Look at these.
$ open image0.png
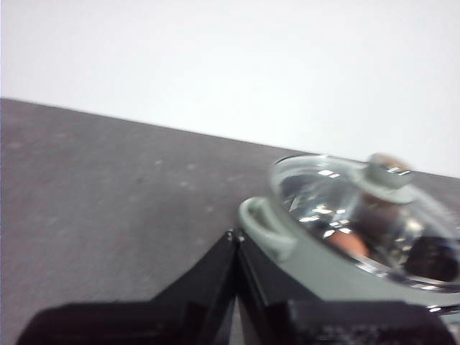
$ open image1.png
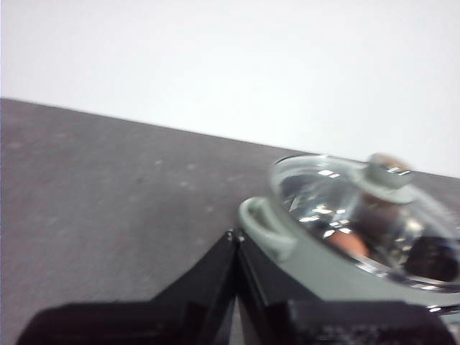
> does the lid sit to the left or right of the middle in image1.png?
right
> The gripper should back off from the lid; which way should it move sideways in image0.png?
left
